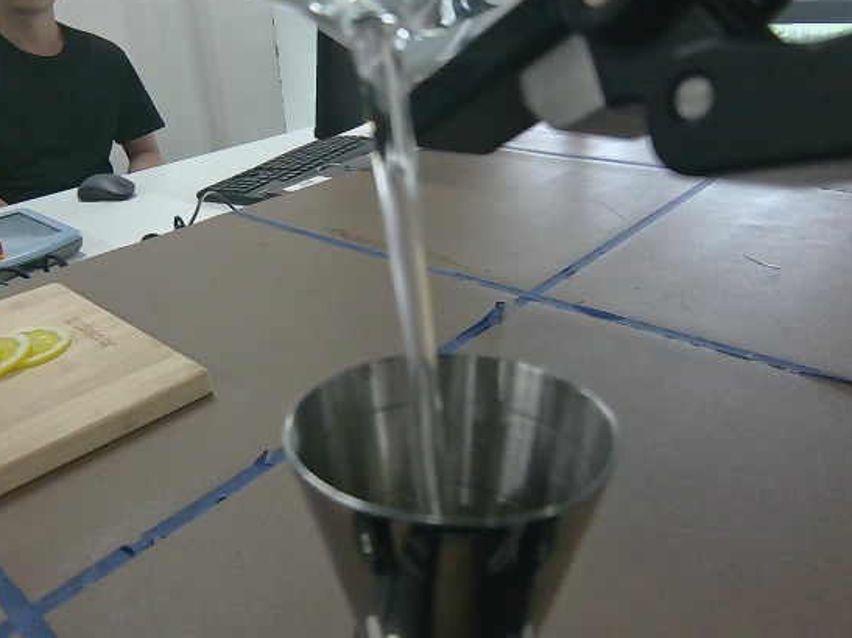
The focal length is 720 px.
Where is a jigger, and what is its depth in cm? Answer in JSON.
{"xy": [466, 568], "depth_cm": 11.9}
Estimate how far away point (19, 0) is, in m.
1.548
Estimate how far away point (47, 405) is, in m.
0.433
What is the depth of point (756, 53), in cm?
7.5
